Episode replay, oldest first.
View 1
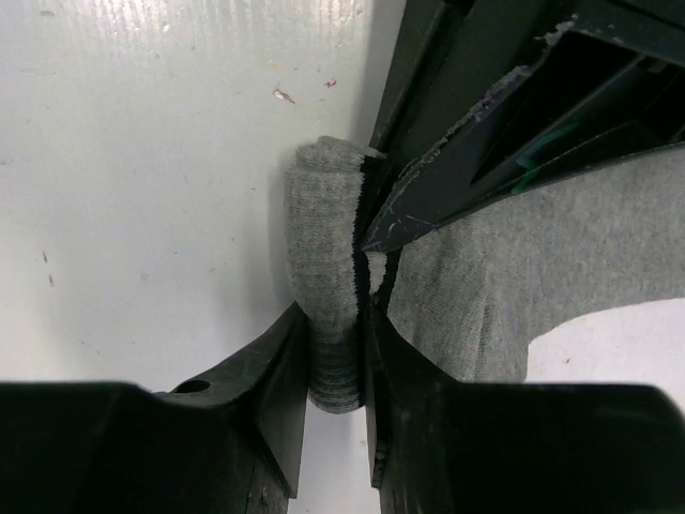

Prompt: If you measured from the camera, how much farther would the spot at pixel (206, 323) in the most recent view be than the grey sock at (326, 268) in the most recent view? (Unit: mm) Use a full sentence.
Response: Subtracting the depth of the grey sock at (326, 268) in the most recent view from that of the spot at pixel (206, 323) in the most recent view gives 24 millimeters.

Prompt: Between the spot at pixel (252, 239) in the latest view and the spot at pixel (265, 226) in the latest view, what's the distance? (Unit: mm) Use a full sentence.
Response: distance from the spot at pixel (252, 239) in the latest view to the spot at pixel (265, 226) in the latest view is roughly 7 millimeters

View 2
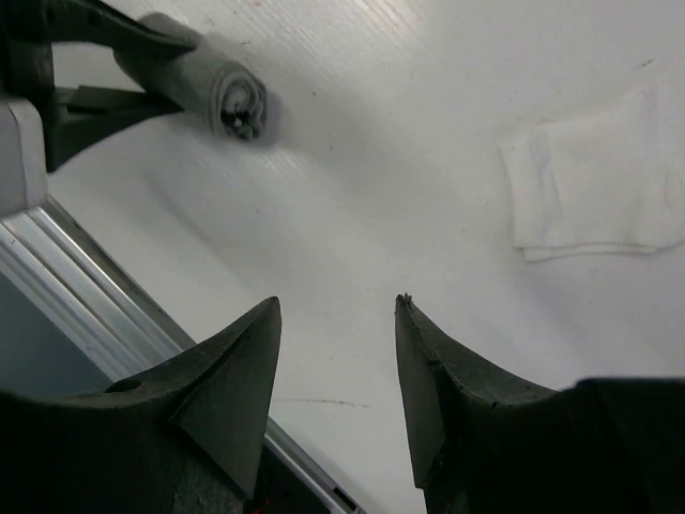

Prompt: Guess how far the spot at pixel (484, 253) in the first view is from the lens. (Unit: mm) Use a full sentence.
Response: The distance from the camera to the spot at pixel (484, 253) in the first view is 158 millimeters.

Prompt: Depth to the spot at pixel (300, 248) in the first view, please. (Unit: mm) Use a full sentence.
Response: Relative to the camera, the spot at pixel (300, 248) in the first view sits at a depth of 127 millimeters.

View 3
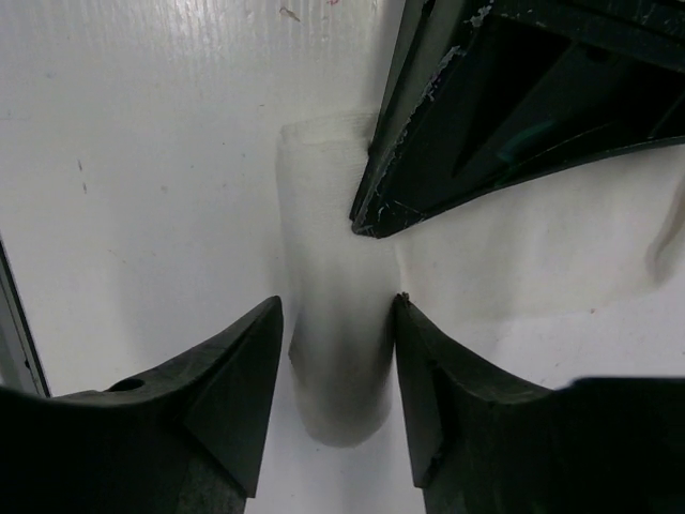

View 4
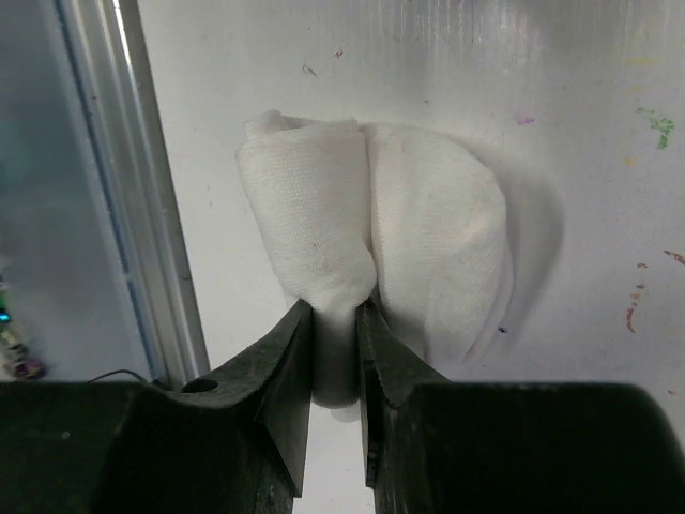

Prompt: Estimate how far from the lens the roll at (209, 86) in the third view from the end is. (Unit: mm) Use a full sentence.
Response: The roll at (209, 86) in the third view from the end lies at roughly 254 millimeters from the camera.

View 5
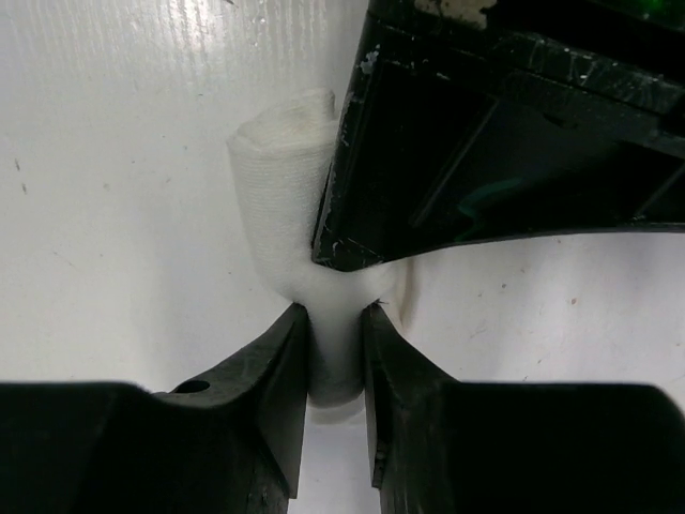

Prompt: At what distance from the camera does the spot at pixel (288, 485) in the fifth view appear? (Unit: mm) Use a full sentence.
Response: Seen from the camera, the spot at pixel (288, 485) in the fifth view lies at a depth of 95 millimeters.

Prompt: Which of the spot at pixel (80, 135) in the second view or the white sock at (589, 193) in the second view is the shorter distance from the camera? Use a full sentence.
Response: Of the spot at pixel (80, 135) in the second view and the white sock at (589, 193) in the second view, the camera is closer to the spot at pixel (80, 135) in the second view.

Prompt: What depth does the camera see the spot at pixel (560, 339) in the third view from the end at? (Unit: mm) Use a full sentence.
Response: The range from the camera to the spot at pixel (560, 339) in the third view from the end is 188 millimeters.

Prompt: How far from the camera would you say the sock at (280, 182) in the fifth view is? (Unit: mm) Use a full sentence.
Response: Judging by eye, the sock at (280, 182) in the fifth view is 113 millimeters from the camera.

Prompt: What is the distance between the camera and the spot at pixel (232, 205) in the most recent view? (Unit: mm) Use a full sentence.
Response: The camera depth at the spot at pixel (232, 205) in the most recent view is 150 millimeters.

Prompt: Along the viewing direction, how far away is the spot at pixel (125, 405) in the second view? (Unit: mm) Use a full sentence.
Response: The range from the camera to the spot at pixel (125, 405) in the second view is 54 millimeters.

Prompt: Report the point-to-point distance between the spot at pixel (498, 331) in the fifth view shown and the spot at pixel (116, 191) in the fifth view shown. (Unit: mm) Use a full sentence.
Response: A string stretched from the spot at pixel (498, 331) in the fifth view shown to the spot at pixel (116, 191) in the fifth view shown would measure 155 millimeters.

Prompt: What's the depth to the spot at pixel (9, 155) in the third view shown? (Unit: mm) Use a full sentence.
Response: The spot at pixel (9, 155) in the third view shown is at a depth of 143 millimeters.

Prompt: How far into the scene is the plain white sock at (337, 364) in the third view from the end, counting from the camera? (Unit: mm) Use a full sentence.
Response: The plain white sock at (337, 364) in the third view from the end appears at a camera distance of 165 millimeters.

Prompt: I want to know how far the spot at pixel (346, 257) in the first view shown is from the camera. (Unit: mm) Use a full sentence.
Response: Measured from the camera, the spot at pixel (346, 257) in the first view shown is 128 millimeters away.

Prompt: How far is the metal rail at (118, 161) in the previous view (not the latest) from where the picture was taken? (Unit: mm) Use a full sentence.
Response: Measured from the camera, the metal rail at (118, 161) in the previous view (not the latest) is 255 millimeters away.

